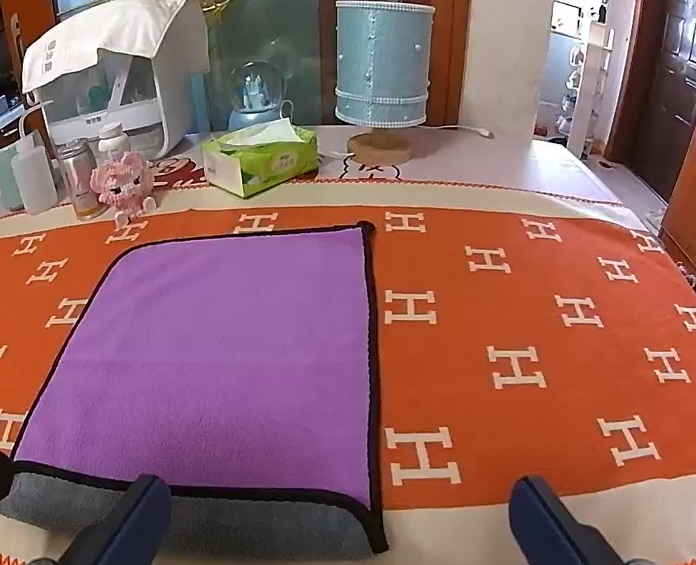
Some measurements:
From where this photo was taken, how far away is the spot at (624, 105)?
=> 2573 mm
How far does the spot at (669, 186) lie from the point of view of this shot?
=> 2345 mm
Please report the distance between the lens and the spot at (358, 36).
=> 530 mm
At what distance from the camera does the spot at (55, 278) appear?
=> 442 mm
